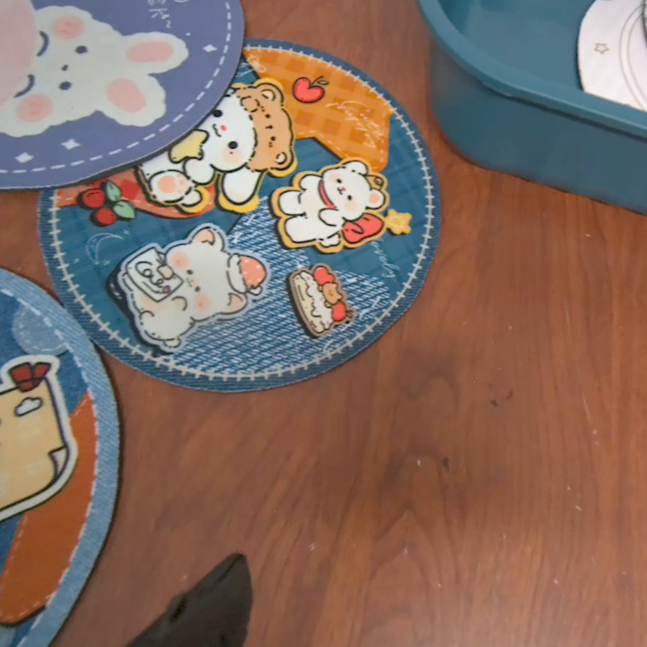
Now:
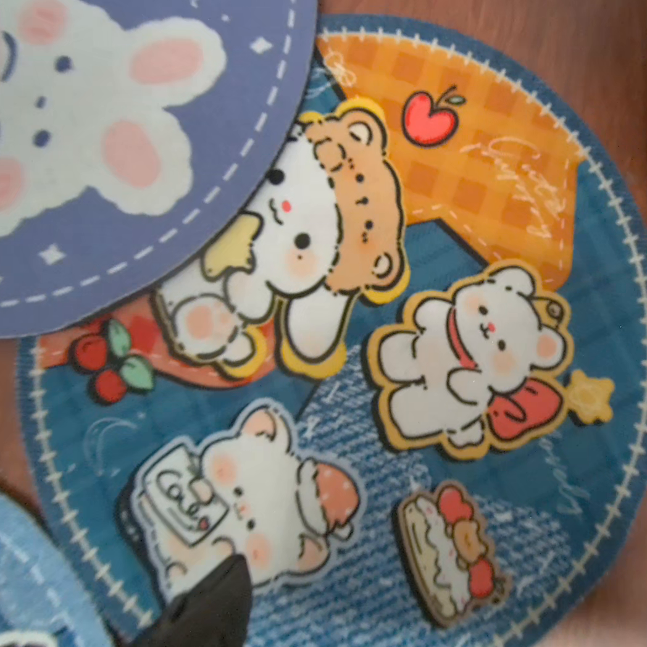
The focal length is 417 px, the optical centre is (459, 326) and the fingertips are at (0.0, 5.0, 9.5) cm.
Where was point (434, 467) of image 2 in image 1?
[311, 257]
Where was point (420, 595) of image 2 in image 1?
[302, 321]
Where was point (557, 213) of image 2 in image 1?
[379, 136]
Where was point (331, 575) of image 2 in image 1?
[247, 313]
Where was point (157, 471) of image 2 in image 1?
[135, 261]
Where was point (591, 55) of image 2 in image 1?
[398, 67]
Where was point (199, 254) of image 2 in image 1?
[167, 149]
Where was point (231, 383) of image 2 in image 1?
[186, 215]
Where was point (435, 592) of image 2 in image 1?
[312, 320]
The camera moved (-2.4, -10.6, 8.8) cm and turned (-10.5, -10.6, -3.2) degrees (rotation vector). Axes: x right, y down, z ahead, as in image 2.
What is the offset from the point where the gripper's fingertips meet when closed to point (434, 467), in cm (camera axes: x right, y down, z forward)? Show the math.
In image 1: (311, 257)
Lens distortion: small
Corrected for the turn = (311, 257) rotated by (10.5, 10.6, 3.2) degrees = (395, 174)
Disparity in y = 174 − 467 = -293 px
Pixels from centre = 174 − 326 = -152 px
Depth = (focal length × move down − pixels from centre × move ahead) / disparity = (417 × (-10.6) − (-152) × 8.8) / (-293) = (-4420.2 − (-1337.6)) / (-293) = -3082.6 / (-293) = 10.5 cm
Right of the camera ≈ -0.6 cm
Down from the camera ≈ 3.3 cm
From the fingertips = (right, down, depth) − fingertips = (-0.6, 3.3, 10.5) − (0.0, 5.0, 9.5) = (-0.6, -1.7, 1.0) cm
Is that point where the fingertips would close? no
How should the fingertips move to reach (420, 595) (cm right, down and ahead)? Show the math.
In image 1: (302, 321)
Lens distortion: small
Corrected for the turn = (302, 321) rotated by (10.5, 10.6, 3.2) degrees = (386, 239)
Disparity in y = 239 − 595 = -356 px
Pixels from centre = 239 − 326 = -87 px
Depth = (focal length × move down − pixels from centre × move ahead) / disparity = (417 × (-10.6) − (-87) × 8.8) / (-356) = (-4420.2 − (-765.6)) / (-356) = -3654.6 / (-356) = 10.3 cm
Right of the camera ≈ -1.0 cm
Down from the camera ≈ 6.2 cm
From the fingertips = (right, down, depth) − fingertips = (-1.0, 6.2, 10.3) − (0.0, 5.0, 9.5) = (-1.0, 1.2, 0.8) cm
Is that point where the fingertips would close? maybe
